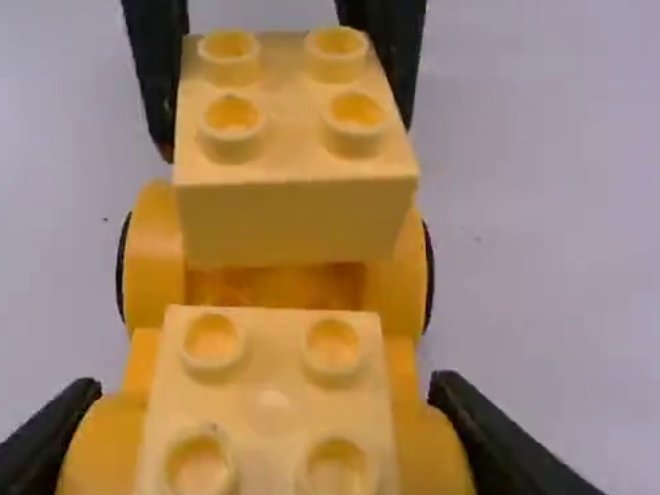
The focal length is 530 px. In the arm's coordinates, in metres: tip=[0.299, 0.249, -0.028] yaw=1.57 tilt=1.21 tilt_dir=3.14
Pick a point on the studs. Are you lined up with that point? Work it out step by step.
Studs: pixel (233, 121)
Where the gripper would land, going straight down: (270, 405)
Error right in the image ≈ -0.005 m
Error up in the image ≈ 0.023 m
Image right, in the arm's axes = (cos(yaw), sin(yaw)) = (cos(1.57), sin(1.57)) = (0.001, 1.000)
Image up, in the arm's axes = (-sin(yaw), cos(yaw)) = (-1.000, 0.001)
Move = error right * image right + error up * image up = -0.005 * (0.001, 1.000) + 0.023 * (-1.000, 0.001) = (-0.023, -0.005) m
New position = tip + move = (0.299, 0.249) + (-0.023, -0.005) = (0.276, 0.244) m
Length of the move = sqrt((-0.023)^2 + (-0.005)^2) = 0.024 m
Lined up (within 0.02 m)? 0.024 >= 0.02, so no
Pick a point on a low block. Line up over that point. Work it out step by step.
Low block: pixel (265, 402)
Where the gripper would land, going straight down: (270, 405)
Error right in the image ≈ -0.001 m
Error up in the image ≈ -0.012 m
Image right, in the arm's axes = (cos(yaw), sin(yaw)) = (cos(1.57), sin(1.57)) = (0.001, 1.000)
Image up, in the arm's axes = (-sin(yaw), cos(yaw)) = (-1.000, 0.001)
Move = error right * image right + error up * image up = -0.001 * (0.001, 1.000) + (-0.012) * (-1.000, 0.001) = (0.012, -0.001) m
New position = tip + move = (0.299, 0.249) + (0.012, -0.001) = (0.311, 0.248) m
Length of the move = sqrt(0.012^2 + (-0.001)^2) = 0.012 m
Lined up already (within 0.02 m)? 0.012 < 0.02, so yes
